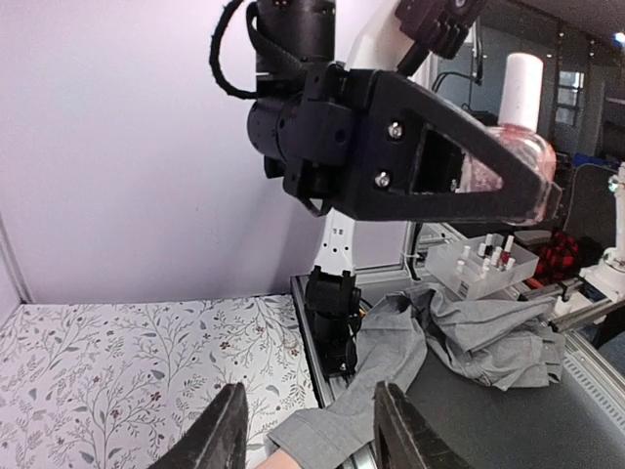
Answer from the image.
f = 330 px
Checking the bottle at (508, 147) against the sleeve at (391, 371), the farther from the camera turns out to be the sleeve.
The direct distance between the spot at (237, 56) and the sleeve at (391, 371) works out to 612 mm.
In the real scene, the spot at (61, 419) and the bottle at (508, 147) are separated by 635 mm, point to point.
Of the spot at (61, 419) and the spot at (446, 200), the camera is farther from the spot at (61, 419).
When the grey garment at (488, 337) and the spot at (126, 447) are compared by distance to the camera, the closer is the spot at (126, 447).
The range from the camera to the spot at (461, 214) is 115 mm.
